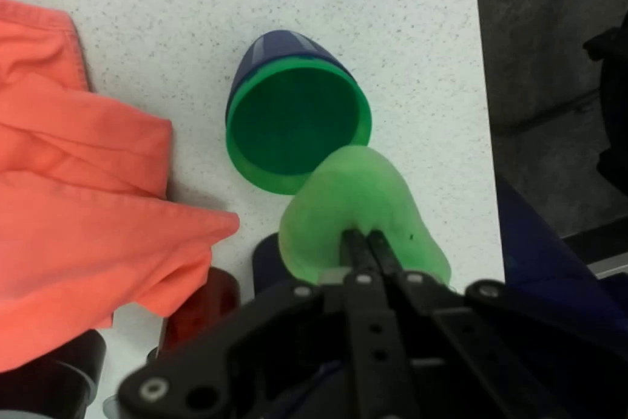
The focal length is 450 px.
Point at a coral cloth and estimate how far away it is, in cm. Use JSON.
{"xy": [39, 229], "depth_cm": 26.7}
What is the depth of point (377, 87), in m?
0.327
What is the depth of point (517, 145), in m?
1.455
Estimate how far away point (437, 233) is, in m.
0.429
